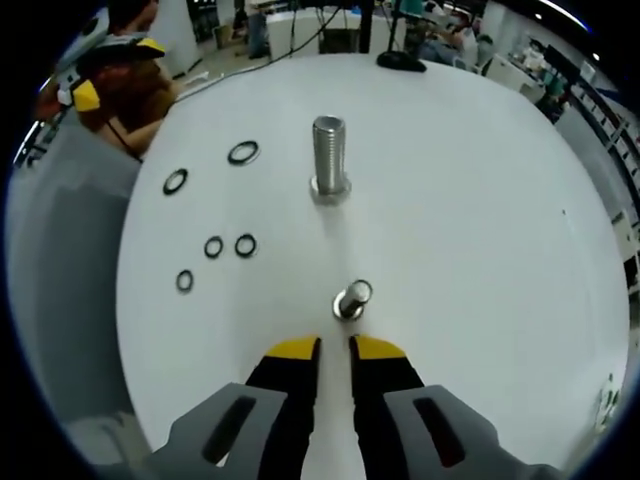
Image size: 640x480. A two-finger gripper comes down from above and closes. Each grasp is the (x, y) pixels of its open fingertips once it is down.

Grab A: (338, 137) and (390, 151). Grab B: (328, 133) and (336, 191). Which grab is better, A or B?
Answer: B

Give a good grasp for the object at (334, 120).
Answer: [[303, 151], [357, 167]]

